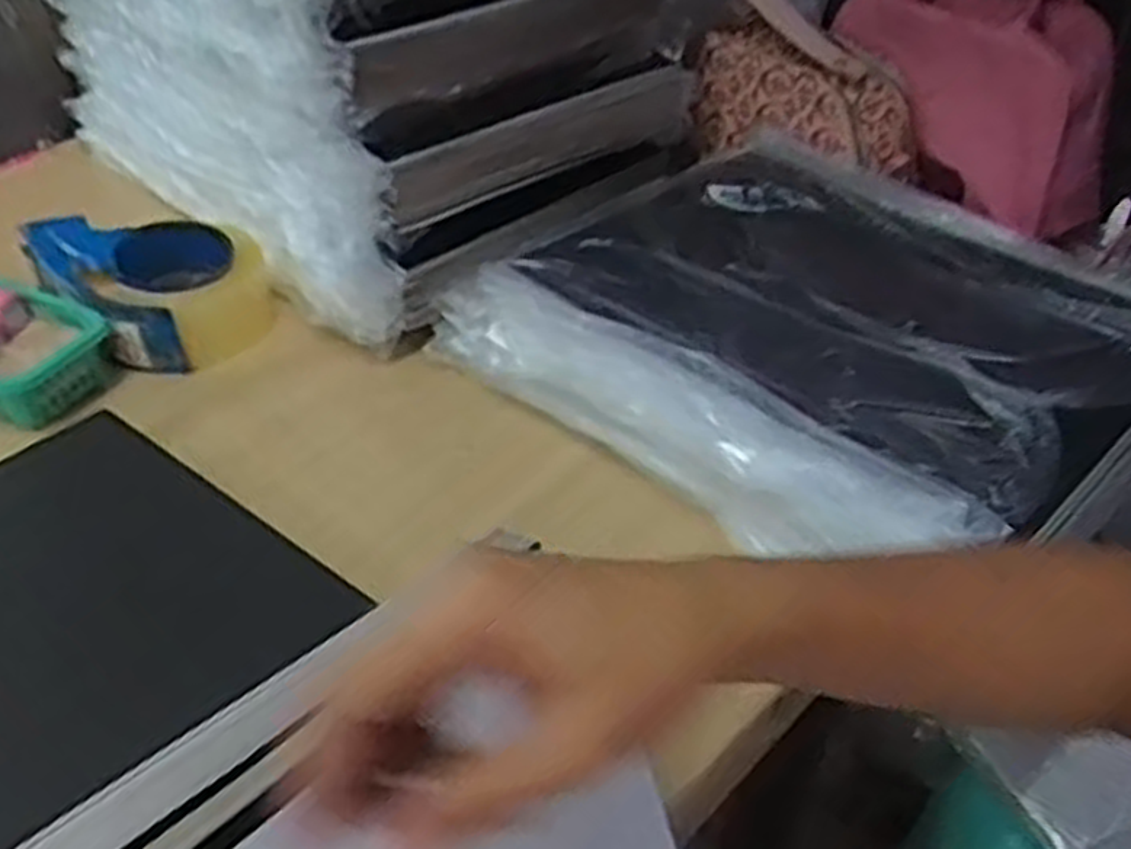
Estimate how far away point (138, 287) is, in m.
0.762
